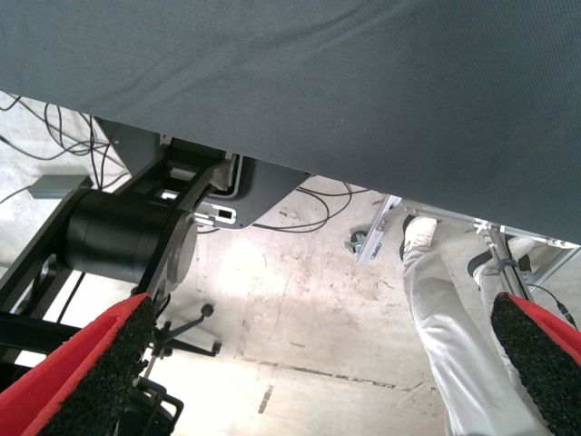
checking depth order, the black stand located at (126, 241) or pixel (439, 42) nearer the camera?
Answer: Pixel (439, 42)
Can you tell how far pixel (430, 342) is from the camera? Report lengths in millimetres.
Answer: 966 mm
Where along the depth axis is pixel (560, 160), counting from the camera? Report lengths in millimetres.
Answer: 182 mm
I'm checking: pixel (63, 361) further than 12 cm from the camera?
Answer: No
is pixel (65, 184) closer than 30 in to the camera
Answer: No
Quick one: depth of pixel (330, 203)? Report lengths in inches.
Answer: 50.0 in
